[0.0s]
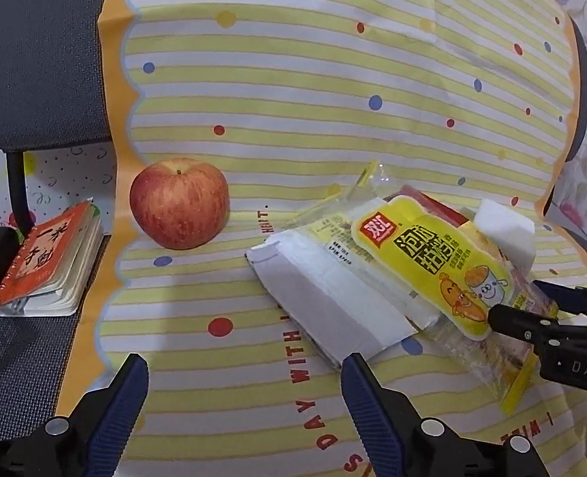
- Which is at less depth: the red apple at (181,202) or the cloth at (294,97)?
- the red apple
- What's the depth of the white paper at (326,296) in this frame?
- about 20.8 centimeters
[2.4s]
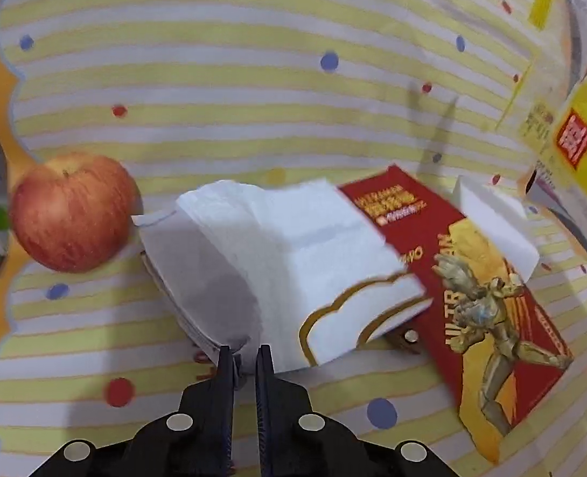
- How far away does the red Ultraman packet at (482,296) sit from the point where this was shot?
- about 16.4 centimeters
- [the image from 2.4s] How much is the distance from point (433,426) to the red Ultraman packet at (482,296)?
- about 7.7 centimeters
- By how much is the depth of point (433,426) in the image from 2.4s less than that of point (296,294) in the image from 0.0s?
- 8.6 centimeters
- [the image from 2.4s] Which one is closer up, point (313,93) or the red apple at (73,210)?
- the red apple at (73,210)
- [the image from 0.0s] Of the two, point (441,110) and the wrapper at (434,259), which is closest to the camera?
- the wrapper at (434,259)
